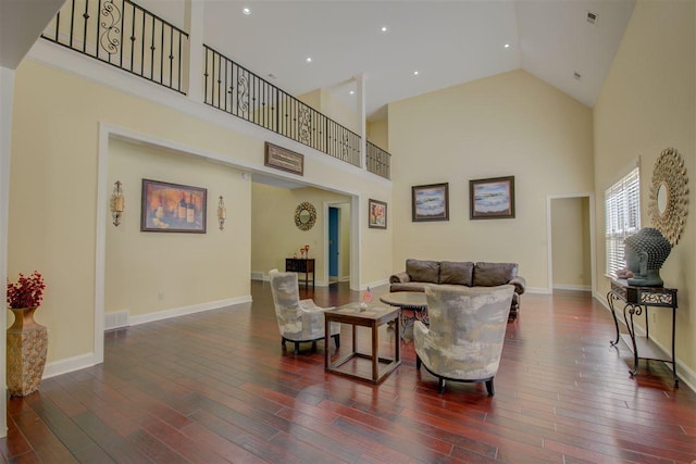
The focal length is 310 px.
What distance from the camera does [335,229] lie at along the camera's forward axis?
398 inches

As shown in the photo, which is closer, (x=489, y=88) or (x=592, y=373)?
(x=592, y=373)

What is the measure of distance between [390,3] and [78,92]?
4.93 m

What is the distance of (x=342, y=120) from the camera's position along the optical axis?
926 centimetres

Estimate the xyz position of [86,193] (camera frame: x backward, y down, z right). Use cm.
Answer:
(-310, -37, -258)

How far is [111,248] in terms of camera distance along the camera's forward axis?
4492 mm

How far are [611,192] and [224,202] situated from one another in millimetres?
6894

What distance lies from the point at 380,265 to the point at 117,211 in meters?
6.04

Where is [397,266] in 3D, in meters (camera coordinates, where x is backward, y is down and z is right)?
(-9.18, 1.01, 1.44)

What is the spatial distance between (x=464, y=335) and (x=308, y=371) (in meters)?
1.49

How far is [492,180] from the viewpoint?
7.93 m

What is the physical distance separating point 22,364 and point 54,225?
1.19 m

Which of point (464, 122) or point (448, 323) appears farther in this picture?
point (464, 122)

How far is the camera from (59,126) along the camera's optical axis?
2.95 m

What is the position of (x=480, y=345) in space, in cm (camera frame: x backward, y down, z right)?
(-240, 86, 101)

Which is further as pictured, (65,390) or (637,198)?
(637,198)

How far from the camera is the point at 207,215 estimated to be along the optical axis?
5.64m

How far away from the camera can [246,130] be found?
4793 millimetres

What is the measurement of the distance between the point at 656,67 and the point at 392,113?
21.8 feet

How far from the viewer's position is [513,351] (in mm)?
3512

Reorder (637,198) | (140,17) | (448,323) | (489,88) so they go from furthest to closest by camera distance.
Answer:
(489,88)
(140,17)
(637,198)
(448,323)

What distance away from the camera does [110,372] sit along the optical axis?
2928 millimetres

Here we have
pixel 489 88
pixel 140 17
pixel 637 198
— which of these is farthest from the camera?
pixel 489 88
